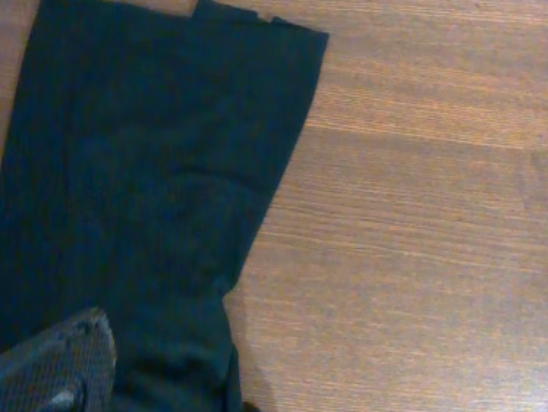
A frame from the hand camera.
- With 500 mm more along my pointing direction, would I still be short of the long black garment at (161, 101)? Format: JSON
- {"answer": false}
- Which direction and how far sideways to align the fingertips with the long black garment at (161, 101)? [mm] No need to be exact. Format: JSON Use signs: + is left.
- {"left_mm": 162}
